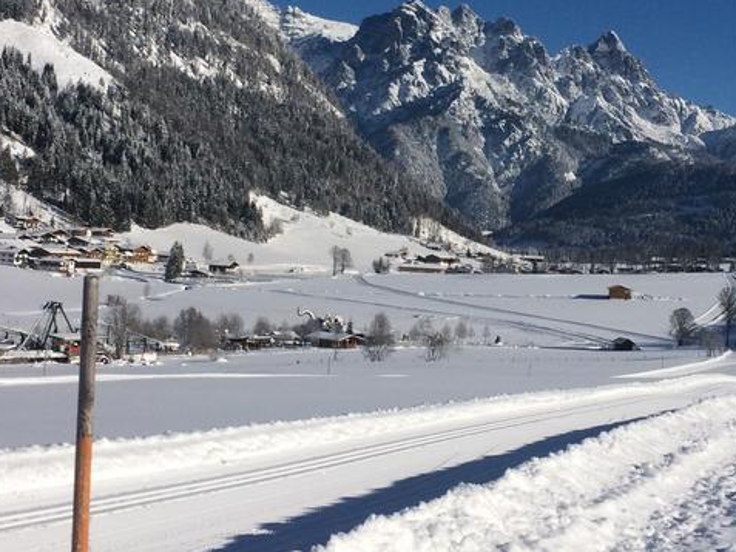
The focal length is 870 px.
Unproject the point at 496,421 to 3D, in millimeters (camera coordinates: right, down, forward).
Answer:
(3583, 3955, 24683)

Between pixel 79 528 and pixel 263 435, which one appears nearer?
pixel 79 528

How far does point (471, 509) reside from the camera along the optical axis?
10091 mm

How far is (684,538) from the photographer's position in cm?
991

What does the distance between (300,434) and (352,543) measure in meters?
11.4

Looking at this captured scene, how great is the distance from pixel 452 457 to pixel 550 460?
15.2 feet

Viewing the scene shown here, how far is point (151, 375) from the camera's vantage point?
46.3 metres

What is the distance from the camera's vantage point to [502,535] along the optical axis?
9.44 metres

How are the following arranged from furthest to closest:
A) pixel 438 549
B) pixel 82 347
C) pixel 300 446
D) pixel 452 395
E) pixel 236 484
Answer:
pixel 452 395
pixel 300 446
pixel 236 484
pixel 438 549
pixel 82 347

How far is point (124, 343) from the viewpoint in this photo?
2642 inches

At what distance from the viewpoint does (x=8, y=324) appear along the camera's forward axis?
7886cm

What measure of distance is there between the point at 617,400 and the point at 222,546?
26993 mm

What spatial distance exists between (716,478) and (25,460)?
1080 centimetres

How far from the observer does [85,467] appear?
486cm

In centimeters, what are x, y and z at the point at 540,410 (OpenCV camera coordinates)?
(552, 420, 2818)

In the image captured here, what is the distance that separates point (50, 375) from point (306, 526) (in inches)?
1333

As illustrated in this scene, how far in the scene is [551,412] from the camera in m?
27.8

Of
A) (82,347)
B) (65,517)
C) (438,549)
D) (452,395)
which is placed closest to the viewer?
(82,347)

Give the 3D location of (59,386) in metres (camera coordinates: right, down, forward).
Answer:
(-12.27, 4.27, 36.88)

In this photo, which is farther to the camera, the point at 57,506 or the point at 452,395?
the point at 452,395

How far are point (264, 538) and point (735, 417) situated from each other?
55.9 feet

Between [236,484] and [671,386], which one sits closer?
[236,484]

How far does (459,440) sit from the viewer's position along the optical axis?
20.4 m
